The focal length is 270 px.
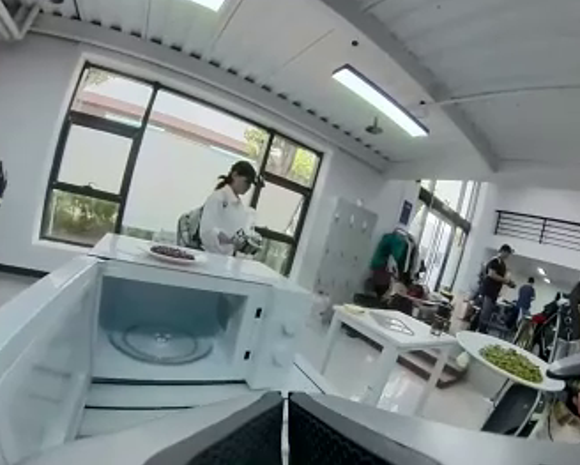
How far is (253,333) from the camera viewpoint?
0.549 meters

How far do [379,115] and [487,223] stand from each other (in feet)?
15.091

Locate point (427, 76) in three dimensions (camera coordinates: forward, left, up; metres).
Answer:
(2.138, -1.226, 1.429)

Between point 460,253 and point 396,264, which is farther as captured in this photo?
point 460,253

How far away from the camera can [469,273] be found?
564.3 cm

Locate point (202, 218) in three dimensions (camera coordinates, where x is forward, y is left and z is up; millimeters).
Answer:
(1840, 617, 107)

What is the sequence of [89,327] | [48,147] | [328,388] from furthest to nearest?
1. [48,147]
2. [328,388]
3. [89,327]

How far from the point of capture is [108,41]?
2406mm

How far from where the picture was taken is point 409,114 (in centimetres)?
239.5

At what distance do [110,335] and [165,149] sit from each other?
3.274m

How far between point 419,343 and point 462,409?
1.606m

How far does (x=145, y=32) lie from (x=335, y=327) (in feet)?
11.859

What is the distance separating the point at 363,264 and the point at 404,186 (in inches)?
75.96

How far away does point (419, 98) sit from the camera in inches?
102.03

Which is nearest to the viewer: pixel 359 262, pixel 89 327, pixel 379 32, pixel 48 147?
pixel 89 327

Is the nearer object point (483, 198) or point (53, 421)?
point (53, 421)

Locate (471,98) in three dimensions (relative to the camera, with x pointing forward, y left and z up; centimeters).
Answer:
(213.4, -167.4, 128.8)

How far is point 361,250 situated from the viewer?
166.46 inches

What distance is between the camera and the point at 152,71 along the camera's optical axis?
9.224ft

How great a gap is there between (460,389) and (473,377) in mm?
331

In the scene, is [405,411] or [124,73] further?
[124,73]

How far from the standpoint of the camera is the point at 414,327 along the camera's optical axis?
5.881 feet

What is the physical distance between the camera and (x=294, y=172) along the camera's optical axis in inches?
167.09
